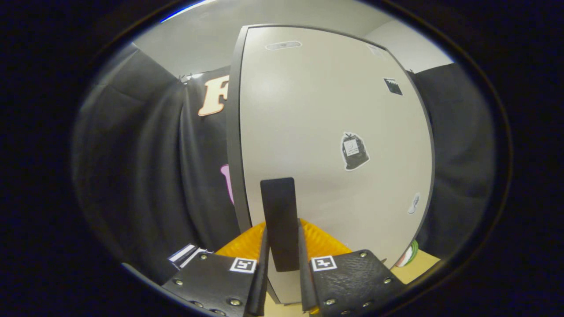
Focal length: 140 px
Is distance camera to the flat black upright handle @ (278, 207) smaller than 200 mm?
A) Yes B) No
A) Yes
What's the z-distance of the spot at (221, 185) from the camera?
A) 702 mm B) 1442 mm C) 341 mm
A) 702 mm
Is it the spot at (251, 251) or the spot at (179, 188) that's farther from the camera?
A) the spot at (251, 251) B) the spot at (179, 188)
B) the spot at (179, 188)
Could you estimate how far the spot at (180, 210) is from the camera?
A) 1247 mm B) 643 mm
B) 643 mm
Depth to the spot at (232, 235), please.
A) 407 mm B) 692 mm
B) 692 mm
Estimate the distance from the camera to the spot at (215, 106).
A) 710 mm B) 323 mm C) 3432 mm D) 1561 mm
A) 710 mm
